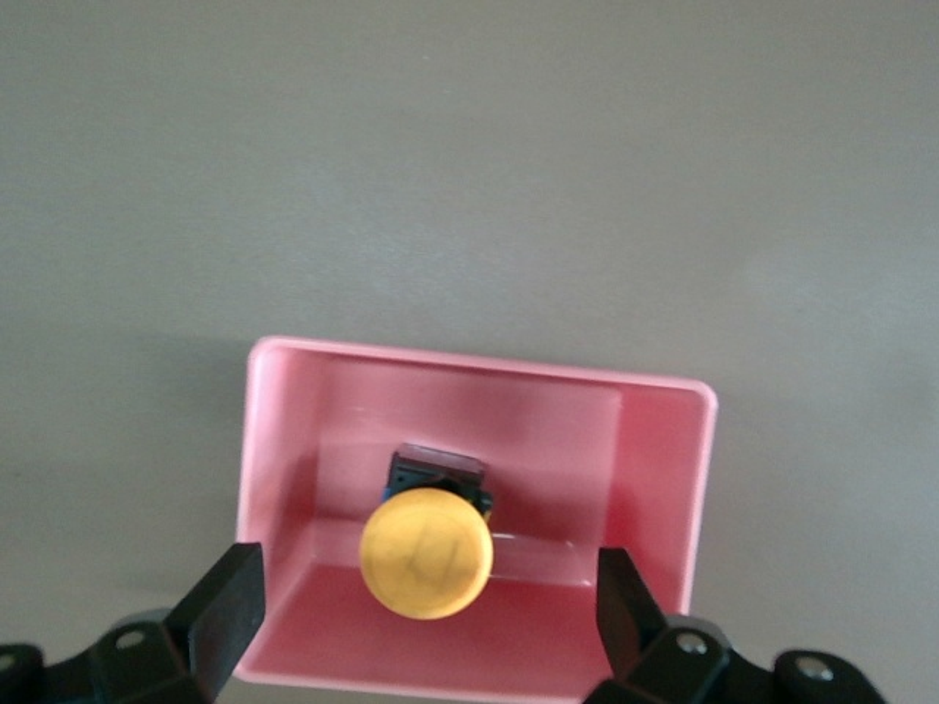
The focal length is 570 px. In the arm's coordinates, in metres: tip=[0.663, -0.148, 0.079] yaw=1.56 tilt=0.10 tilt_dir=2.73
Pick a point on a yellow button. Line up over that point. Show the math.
Yellow button: at (427, 552)
Going straight down, the gripper lands at: (435, 560)
Gap right in the image ≈ -0.002 m
Gap up in the image ≈ 0.003 m
Image right, in the arm's axes = (cos(yaw), sin(yaw)) = (cos(1.56), sin(1.56)) = (0.011, 1.000)
Image up, in the arm's axes = (-sin(yaw), cos(yaw)) = (-1.000, 0.011)
Move = gap right × image right + gap up × image up = -0.002 × (0.011, 1.000) + 0.003 × (-1.000, 0.011) = (-0.003, -0.002) m
New position = tip + move = (0.663, -0.148) + (-0.003, -0.002) = (0.660, -0.150) m
Length of the move = √((-0.003)² + (-0.002)²) = 0.004 m
Lined up already (within 0.02 m)? 0.004 < 0.02, so yes
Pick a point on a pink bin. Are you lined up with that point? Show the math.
Pink bin: at (471, 361)
Going straight down, the gripper lands at: (435, 560)
Gap right in the image ≈ 0.011 m
Gap up in the image ≈ 0.057 m
Image right, in the arm's axes = (cos(yaw), sin(yaw)) = (cos(1.56), sin(1.56)) = (0.011, 1.000)
Image up, in the arm's axes = (-sin(yaw), cos(yaw)) = (-1.000, 0.011)
Move = gap right × image right + gap up × image up = 0.011 × (0.011, 1.000) + 0.057 × (-1.000, 0.011) = (-0.057, 0.012) m
New position = tip + move = (0.663, -0.148) + (-0.057, 0.012) = (0.606, -0.136) m
Length of the move = √((-0.057)² + 0.012²) = 0.058 m
Lined up (within 0.02 m)? 0.058 ≥ 0.02, so no
